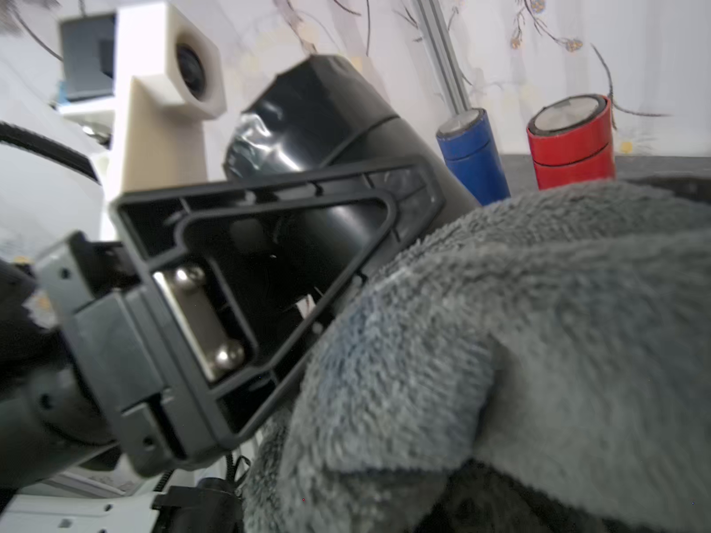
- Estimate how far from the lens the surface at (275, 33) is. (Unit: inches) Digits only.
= 19.7
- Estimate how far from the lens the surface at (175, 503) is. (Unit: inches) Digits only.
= 11.9
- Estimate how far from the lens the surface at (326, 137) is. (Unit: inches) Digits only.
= 3.3
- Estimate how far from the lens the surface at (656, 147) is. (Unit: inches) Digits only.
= 18.0
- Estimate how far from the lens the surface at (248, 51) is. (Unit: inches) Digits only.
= 19.4
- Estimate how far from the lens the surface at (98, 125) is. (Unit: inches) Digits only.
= 4.6
